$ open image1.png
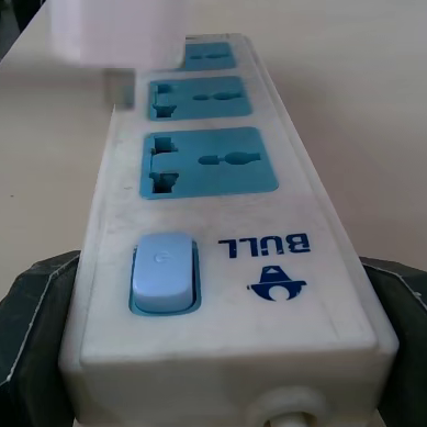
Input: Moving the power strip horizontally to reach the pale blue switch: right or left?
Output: left
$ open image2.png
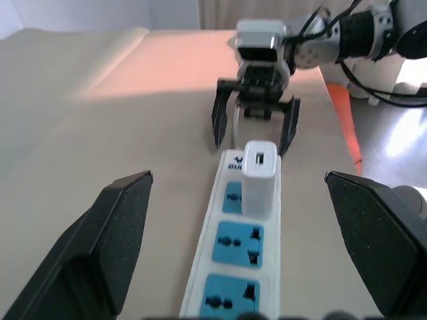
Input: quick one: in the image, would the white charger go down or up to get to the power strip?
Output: down
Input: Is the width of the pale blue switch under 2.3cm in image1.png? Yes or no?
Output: yes
